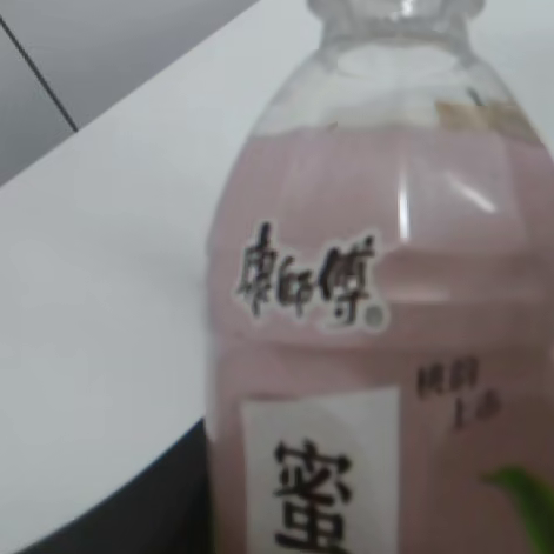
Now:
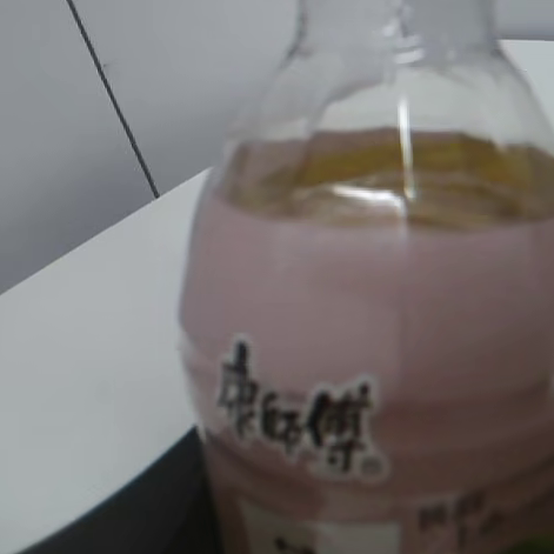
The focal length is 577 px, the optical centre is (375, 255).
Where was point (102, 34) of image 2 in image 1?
out of view
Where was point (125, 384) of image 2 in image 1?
[68, 321]
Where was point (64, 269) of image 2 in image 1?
out of view
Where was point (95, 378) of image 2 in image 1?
[36, 319]
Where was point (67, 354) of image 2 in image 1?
[4, 298]
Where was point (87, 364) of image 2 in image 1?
[26, 305]
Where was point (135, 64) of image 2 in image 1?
out of view
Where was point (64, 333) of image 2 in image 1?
out of view
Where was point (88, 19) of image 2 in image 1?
out of view
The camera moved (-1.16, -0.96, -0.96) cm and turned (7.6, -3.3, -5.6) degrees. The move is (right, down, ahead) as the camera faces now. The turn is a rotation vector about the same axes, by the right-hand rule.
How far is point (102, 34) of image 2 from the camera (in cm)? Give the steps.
Same point in image 1: out of view, so can't triangulate
Depth by eye ≈ 50.6 cm
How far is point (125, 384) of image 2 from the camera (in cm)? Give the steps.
Same point in image 1: (68, 321)
Lens distortion: small
Without the rotation = (68, 321) rotated by (-7.6, 3.3, 5.6) degrees = (95, 368)
Disparity in x = 95 - 125 = -30 px
Pixels from centre = 95 - 375 = -280 px
Depth = (focal length × move right - pixels from centre × move ahead) / disparity = (577 × (-1.16) - (-280) × (-0.96)) / (-30) = (-669.32 - 268.8) / (-30) = -938.12 / (-30) = 31.3 cm
